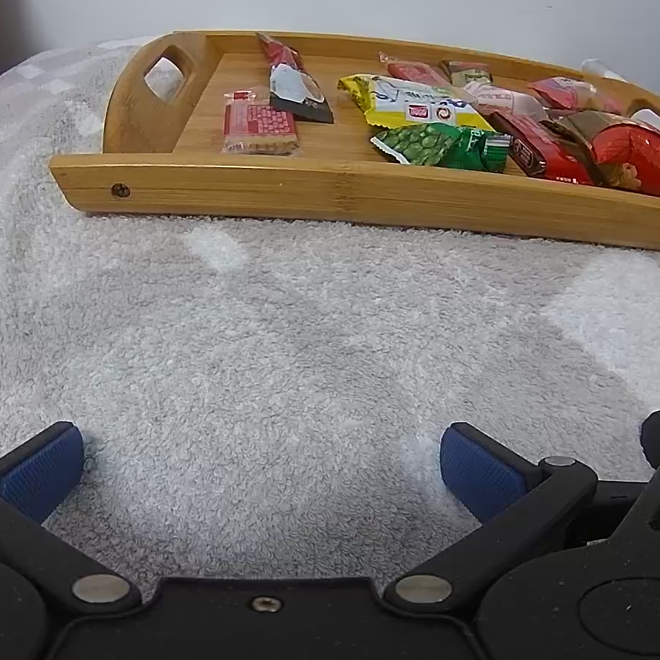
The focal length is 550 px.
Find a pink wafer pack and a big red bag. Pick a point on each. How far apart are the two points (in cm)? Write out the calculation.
Pink wafer pack: pixel (258, 124), depth ~ 27.0 cm
Big red bag: pixel (645, 160), depth ~ 22.9 cm
Difference in the image plane ~ 20.0 cm
Depth difference = 27.0 - 22.9 = 4.1 cm
Distance = sqrt(difference in the image plane**2 + depth difference**2) = sqrt(20.0**2 + 4.1**2) = 20.4 cm
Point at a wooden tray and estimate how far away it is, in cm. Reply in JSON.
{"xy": [343, 190], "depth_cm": 21.5}
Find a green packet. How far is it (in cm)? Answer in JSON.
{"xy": [439, 146], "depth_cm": 22.7}
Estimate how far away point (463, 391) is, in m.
0.166
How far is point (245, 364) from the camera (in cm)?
17.3
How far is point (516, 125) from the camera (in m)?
0.262
